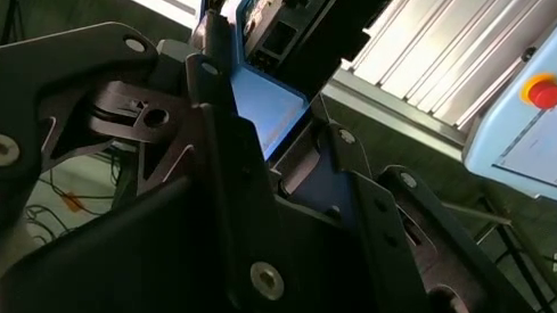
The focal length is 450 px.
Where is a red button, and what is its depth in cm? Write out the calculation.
Location: (546, 93)
Edge pixels: (535, 105), (556, 83)
Apparent size = sqrt((556 - 535)**2 + (105 - 83)**2) = 30 px
True size ~ 2.9 cm
Distance = focal length * true size / apparent size = 450 * 2.9 / 30 = 43.5 cm
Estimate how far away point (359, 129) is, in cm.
156.4
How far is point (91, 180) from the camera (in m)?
1.51
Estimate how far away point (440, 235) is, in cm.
10.7
